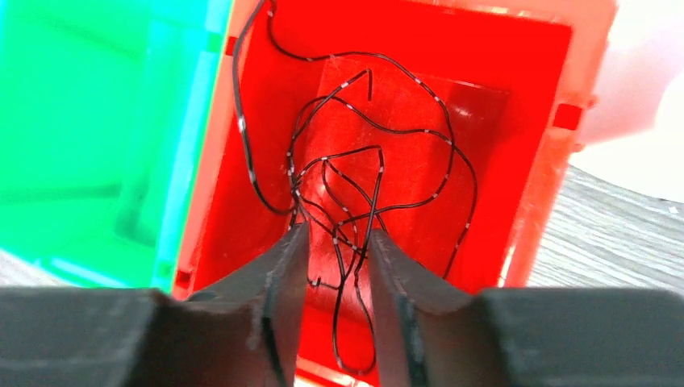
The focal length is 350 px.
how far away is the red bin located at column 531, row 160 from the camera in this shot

around 10.4 cm

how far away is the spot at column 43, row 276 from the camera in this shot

around 25.3 cm

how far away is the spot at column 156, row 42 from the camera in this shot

around 21.9 cm

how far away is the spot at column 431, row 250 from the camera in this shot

around 18.4 cm

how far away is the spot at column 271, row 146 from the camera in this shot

around 16.7 cm

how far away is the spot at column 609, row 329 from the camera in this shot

around 3.2 cm

